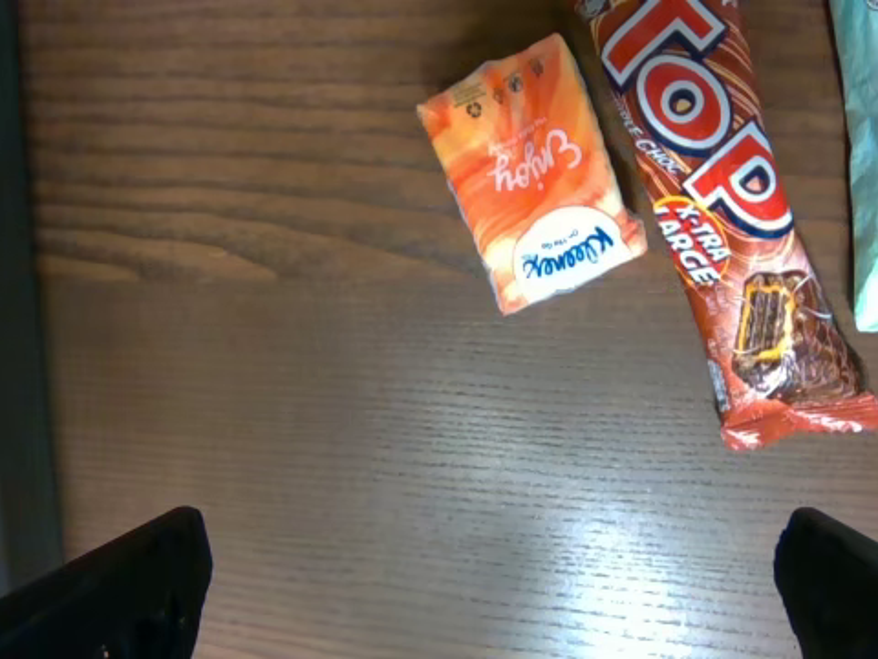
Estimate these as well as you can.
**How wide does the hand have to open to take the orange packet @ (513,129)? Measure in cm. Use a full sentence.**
From the image, the width of the orange packet @ (513,129) is estimated at 4.8 cm.

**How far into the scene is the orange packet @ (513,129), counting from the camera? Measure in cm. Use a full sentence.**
The camera sees the orange packet @ (513,129) at a depth of 18.3 cm.

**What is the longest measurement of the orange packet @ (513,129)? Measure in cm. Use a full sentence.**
Judging from the image, the orange packet @ (513,129) is about 7.5 cm long.

